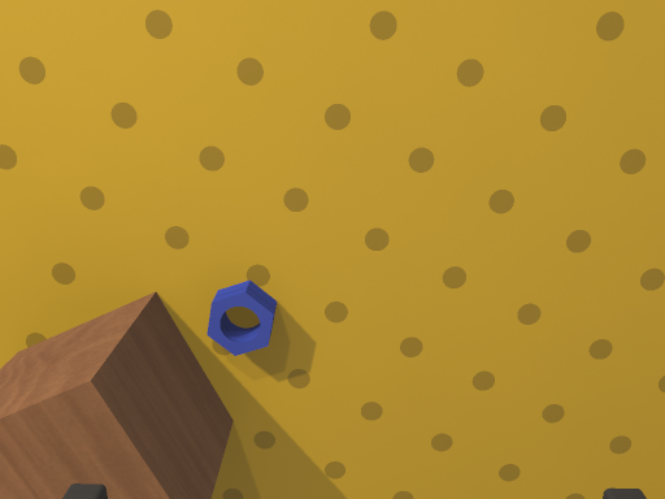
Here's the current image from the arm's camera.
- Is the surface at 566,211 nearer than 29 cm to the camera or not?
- yes
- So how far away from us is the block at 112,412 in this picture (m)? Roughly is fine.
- Looks like 0.12 m.
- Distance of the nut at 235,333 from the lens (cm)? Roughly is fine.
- Roughly 16 cm.
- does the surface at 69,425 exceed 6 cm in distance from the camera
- yes
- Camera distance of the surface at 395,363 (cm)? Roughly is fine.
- Maybe 17 cm.
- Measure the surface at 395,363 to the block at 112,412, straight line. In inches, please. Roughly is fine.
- Around 3 in, point to point.
